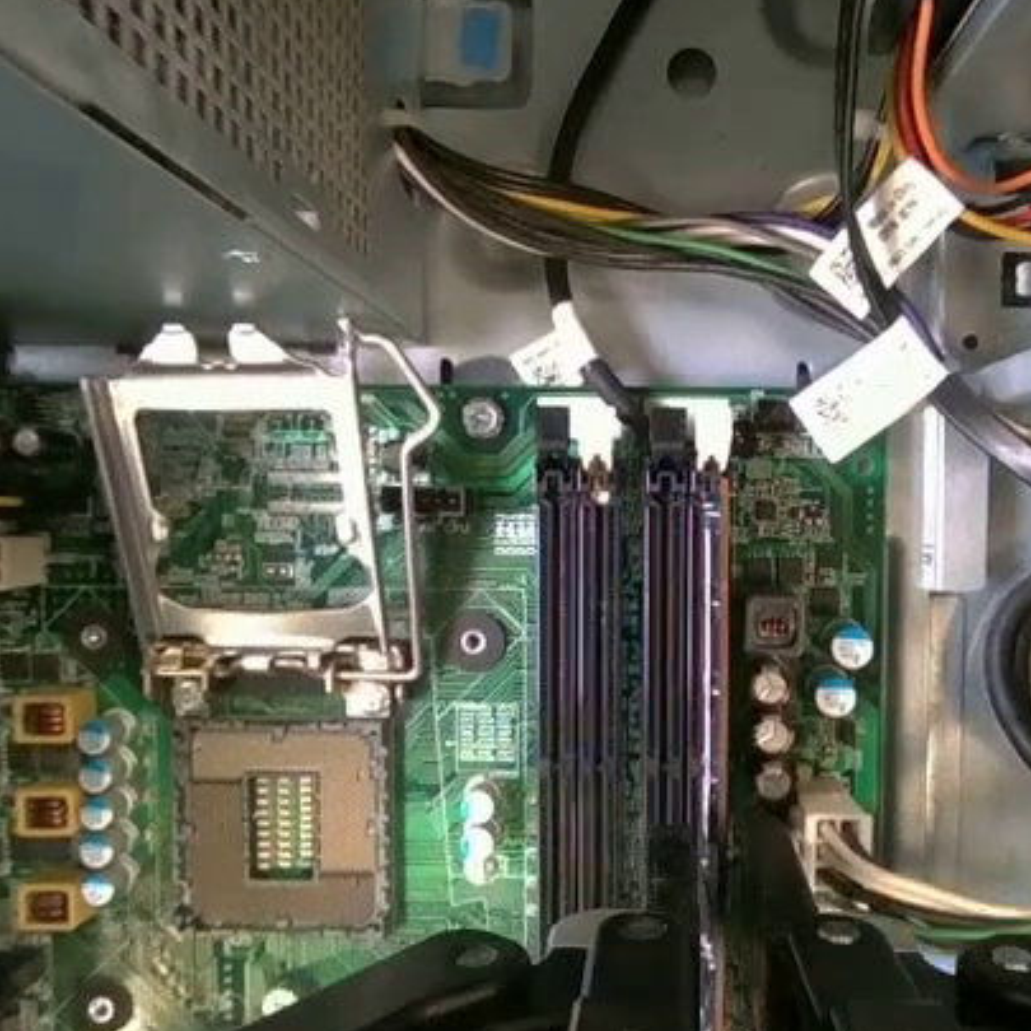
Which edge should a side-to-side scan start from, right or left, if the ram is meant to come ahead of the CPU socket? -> right
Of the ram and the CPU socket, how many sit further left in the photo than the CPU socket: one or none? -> none
